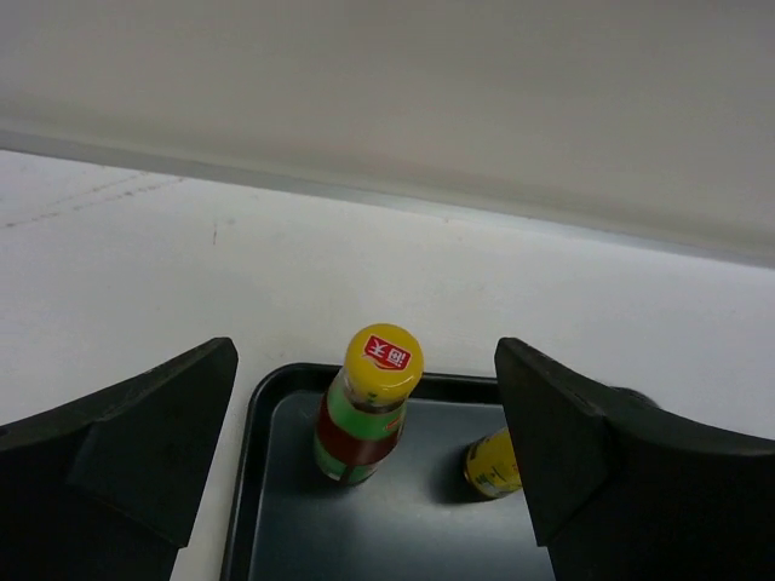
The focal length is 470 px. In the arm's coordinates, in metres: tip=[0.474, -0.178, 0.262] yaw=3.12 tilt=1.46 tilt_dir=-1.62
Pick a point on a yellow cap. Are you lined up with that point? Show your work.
Yellow cap: pixel (385, 361)
Spot straight below the gripper: (310, 492)
Error right in the image ≈ 0.017 m
Error up in the image ≈ 0.018 m
Image right, in the arm's axes = (cos(yaw), sin(yaw)) = (cos(3.12), sin(3.12)) = (-1.000, 0.022)
Image up, in the arm's axes = (-sin(yaw), cos(yaw)) = (-0.022, -1.000)
Move = error right * image right + error up * image up = 0.017 * (-1.000, 0.022) + 0.018 * (-0.022, -1.000) = (-0.017, -0.018) m
Goal = tip + move = (0.474, -0.178) + (-0.017, -0.018) = (0.457, -0.196) m
Distance to move = sqrt((-0.017)^2 + (-0.018)^2) = 0.025 m
Lined up (within 0.02 m)? 0.025 >= 0.02, so no
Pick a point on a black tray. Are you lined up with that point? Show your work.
Black tray: pixel (400, 533)
Spot straight below the gripper: (310, 492)
Error right in the image ≈ 0.067 m
Error up in the image ≈ -0.026 m
Image right, in the arm's axes = (cos(yaw), sin(yaw)) = (cos(3.12), sin(3.12)) = (-1.000, 0.022)
Image up, in the arm's axes = (-sin(yaw), cos(yaw)) = (-0.022, -1.000)
Move = error right * image right + error up * image up = 0.067 * (-1.000, 0.022) + (-0.026) * (-0.022, -1.000) = (-0.066, 0.027) m
Goal = tip + move = (0.474, -0.178) + (-0.066, 0.027) = (0.408, -0.151) m
Distance to move = sqrt((-0.066)^2 + 0.027^2) = 0.071 m
Lined up (within 0.02 m)? 0.071 >= 0.02, so no
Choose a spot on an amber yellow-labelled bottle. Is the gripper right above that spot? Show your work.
Amber yellow-labelled bottle: pixel (495, 462)
Spot straight below the gripper: (310, 492)
Error right in the image ≈ 0.115 m
Error up in the image ≈ 0.009 m
Image right, in the arm's axes = (cos(yaw), sin(yaw)) = (cos(3.12), sin(3.12)) = (-1.000, 0.022)
Image up, in the arm's axes = (-sin(yaw), cos(yaw)) = (-0.022, -1.000)
Move = error right * image right + error up * image up = 0.115 * (-1.000, 0.022) + 0.009 * (-0.022, -1.000) = (-0.115, -0.006) m
Goal = tip + move = (0.474, -0.178) + (-0.115, -0.006) = (0.359, -0.184) m
Distance to move = sqrt((-0.115)^2 + (-0.006)^2) = 0.115 m
Lined up (within 0.02 m)? 0.115 >= 0.02, so no
